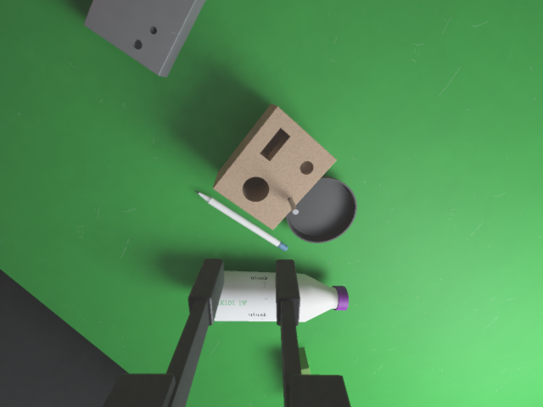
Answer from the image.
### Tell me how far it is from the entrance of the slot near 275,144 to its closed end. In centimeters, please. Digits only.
2.3

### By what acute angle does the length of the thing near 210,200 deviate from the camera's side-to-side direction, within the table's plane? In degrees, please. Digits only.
38

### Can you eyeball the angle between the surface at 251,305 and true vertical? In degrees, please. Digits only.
69

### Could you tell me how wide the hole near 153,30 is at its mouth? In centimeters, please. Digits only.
0.6

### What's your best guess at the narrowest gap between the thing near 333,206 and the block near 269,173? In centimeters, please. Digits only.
0.6

